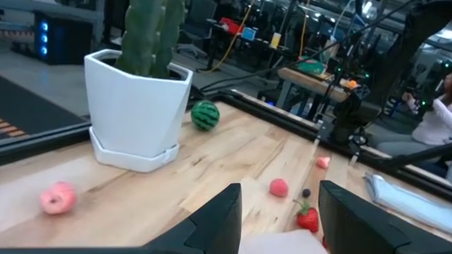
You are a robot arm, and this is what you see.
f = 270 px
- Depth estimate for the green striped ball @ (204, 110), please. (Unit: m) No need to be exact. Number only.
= 0.57
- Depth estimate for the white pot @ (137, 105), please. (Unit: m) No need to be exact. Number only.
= 0.34
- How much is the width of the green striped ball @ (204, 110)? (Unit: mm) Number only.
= 59
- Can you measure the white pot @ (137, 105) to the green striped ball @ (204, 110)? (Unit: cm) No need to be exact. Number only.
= 23
